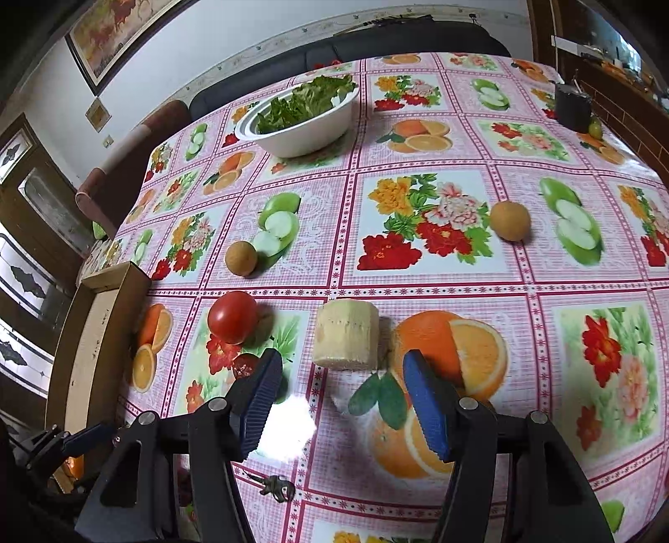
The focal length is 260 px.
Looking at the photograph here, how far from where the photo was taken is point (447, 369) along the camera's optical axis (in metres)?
0.118

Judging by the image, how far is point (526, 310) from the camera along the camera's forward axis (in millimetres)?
118

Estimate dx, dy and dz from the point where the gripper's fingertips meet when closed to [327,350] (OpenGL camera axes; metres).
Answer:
(-0.008, 0.008, 0.013)

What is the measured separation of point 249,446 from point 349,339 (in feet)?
0.210

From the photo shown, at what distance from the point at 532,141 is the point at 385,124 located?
0.171 metres

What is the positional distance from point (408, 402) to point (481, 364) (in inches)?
1.66

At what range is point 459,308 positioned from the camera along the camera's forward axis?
0.132 meters

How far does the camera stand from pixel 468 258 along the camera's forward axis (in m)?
0.146

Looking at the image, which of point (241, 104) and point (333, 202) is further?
point (241, 104)

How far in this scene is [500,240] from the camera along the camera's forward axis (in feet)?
0.474

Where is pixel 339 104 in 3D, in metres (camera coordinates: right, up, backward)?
(-0.002, 0.197, -0.226)

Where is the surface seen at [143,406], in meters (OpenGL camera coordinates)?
(-0.171, -0.103, -0.155)

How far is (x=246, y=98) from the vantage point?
13.73 inches

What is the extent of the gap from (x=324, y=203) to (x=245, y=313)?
0.368ft

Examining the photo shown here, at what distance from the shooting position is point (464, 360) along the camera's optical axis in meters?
0.117

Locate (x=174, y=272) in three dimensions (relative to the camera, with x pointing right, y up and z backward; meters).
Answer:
(-0.175, 0.016, -0.228)

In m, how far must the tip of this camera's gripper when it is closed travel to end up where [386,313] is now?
0.036

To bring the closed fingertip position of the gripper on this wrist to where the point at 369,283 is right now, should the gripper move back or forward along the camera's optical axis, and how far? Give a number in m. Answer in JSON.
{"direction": "forward", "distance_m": 0.028}

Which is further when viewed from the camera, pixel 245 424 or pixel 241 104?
pixel 241 104

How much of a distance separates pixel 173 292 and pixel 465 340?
9.71 inches

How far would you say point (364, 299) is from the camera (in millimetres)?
153

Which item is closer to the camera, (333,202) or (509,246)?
(509,246)

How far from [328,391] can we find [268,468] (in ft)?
0.193

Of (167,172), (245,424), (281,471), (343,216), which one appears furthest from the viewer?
(167,172)

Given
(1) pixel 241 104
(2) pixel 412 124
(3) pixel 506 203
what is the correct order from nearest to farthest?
1. (3) pixel 506 203
2. (2) pixel 412 124
3. (1) pixel 241 104

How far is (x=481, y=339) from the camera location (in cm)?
11.9

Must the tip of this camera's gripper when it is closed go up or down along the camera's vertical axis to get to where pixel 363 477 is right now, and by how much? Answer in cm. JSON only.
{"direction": "down", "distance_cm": 5.7}
